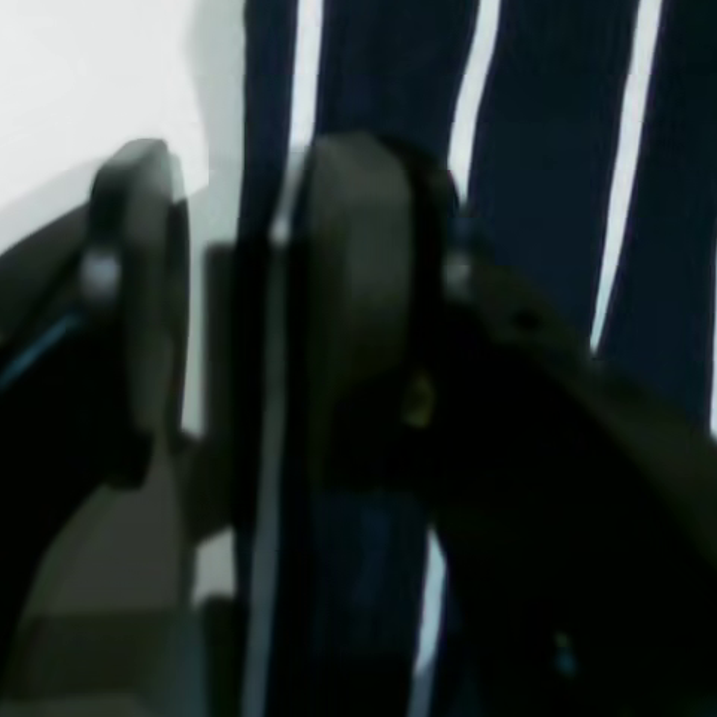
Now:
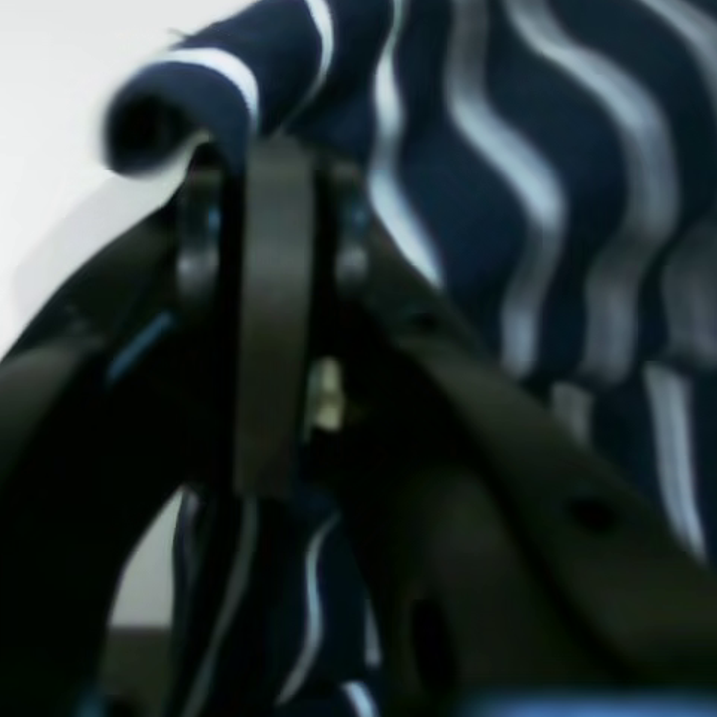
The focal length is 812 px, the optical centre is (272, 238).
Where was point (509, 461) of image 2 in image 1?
on the gripper
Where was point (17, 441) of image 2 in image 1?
on the gripper
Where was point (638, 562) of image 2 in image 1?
on the gripper
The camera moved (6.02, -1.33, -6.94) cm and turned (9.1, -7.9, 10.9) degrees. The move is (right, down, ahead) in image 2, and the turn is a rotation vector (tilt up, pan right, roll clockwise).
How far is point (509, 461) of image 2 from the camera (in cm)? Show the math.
Same point in image 1: it moves with the camera, so can't triangulate
Estimated depth ≈ 6.9 cm
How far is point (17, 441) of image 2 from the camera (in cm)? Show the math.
Same point in image 1: it moves with the camera, so can't triangulate
Estimated depth ≈ 6.8 cm
